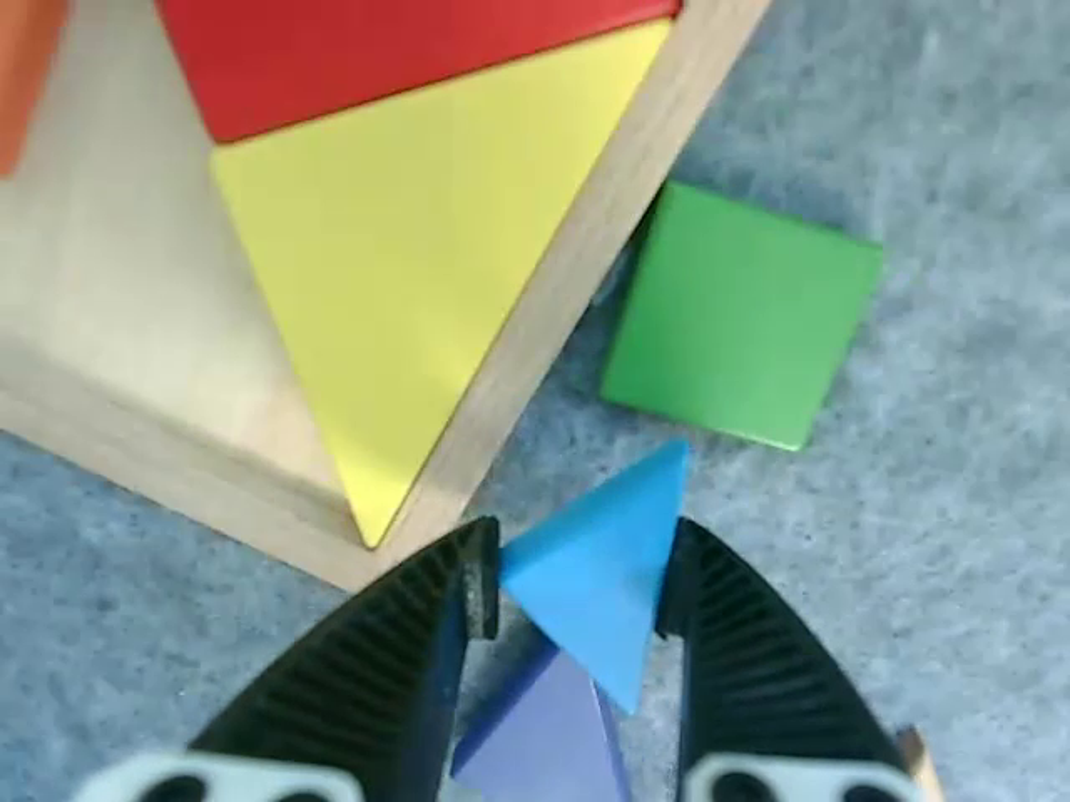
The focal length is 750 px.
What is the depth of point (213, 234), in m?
0.122
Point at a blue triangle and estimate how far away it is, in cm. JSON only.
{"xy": [602, 560], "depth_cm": 11.0}
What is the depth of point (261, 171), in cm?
11.0
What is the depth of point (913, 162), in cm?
11.9
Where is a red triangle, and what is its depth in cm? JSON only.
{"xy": [387, 50], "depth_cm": 10.4}
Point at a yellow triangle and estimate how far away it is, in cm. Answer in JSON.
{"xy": [403, 251], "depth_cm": 11.5}
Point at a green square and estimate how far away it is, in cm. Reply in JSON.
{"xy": [739, 316], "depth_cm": 11.8}
